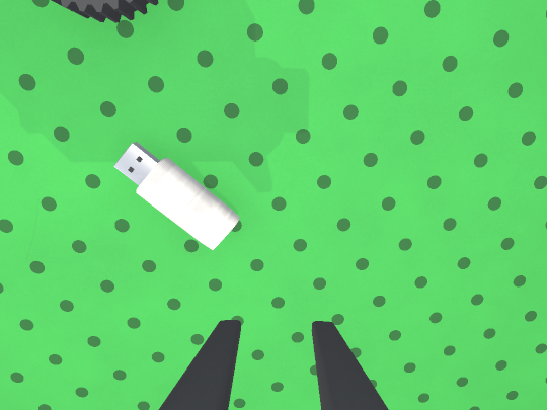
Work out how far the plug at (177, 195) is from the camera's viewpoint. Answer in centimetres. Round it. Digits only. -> 12
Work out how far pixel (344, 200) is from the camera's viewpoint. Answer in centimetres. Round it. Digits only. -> 14
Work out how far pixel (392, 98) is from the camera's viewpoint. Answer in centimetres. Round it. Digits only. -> 13
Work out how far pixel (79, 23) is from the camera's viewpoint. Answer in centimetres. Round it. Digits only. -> 12
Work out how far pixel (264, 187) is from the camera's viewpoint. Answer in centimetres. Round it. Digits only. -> 14
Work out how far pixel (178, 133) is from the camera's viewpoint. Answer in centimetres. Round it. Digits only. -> 13
